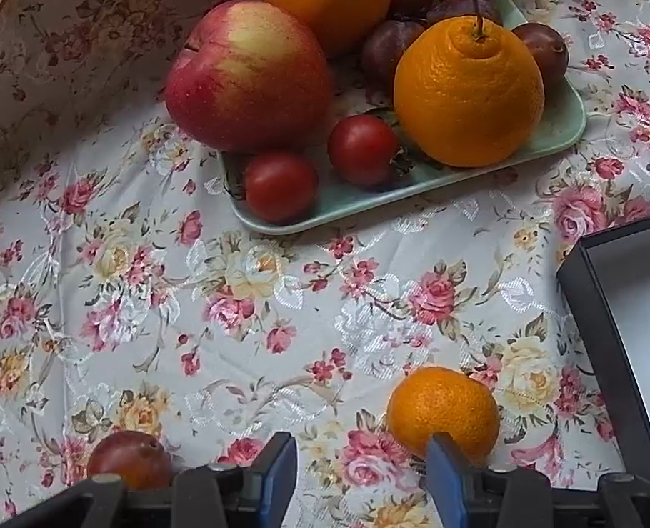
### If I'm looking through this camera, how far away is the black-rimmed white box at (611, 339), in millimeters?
174

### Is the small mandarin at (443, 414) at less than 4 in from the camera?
no

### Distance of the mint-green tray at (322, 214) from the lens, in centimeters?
25.3

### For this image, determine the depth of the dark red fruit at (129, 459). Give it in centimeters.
19.6

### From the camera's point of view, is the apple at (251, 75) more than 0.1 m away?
yes

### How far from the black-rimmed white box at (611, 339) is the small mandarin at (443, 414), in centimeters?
6.9

